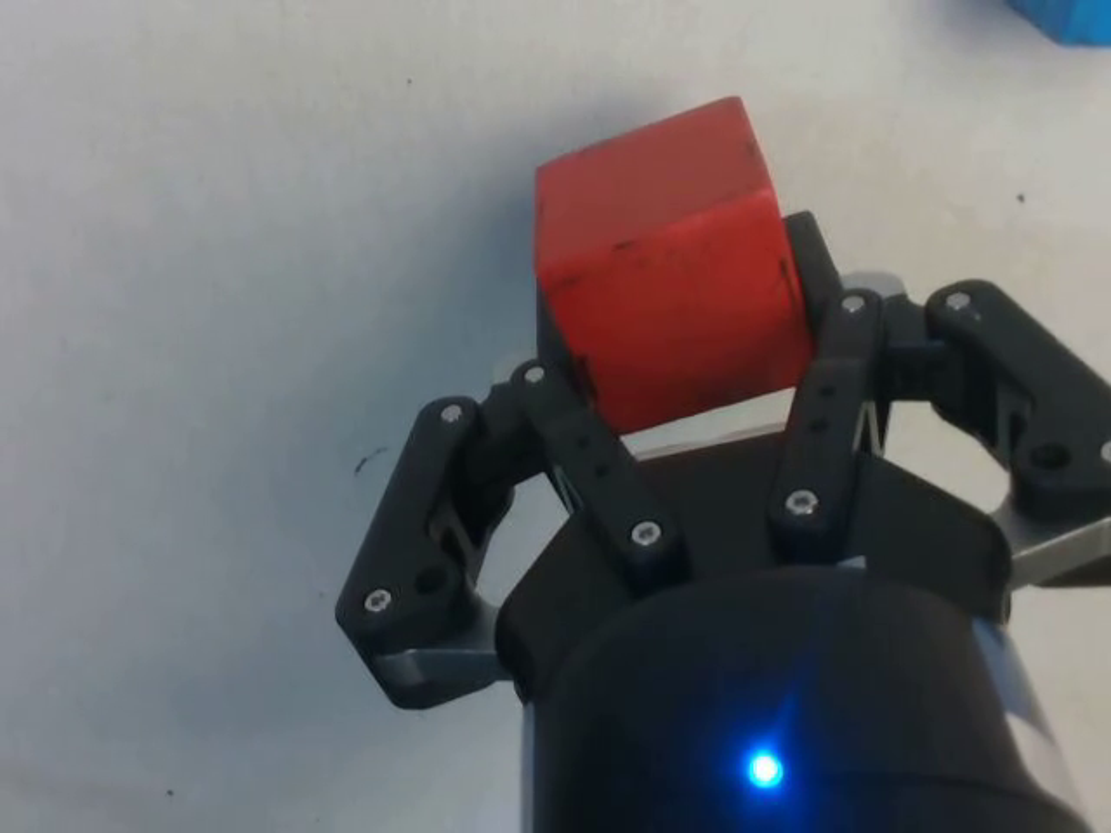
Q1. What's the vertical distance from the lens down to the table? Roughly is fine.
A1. 0.28 m.

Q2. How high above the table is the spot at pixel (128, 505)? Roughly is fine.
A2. 0.00 m.

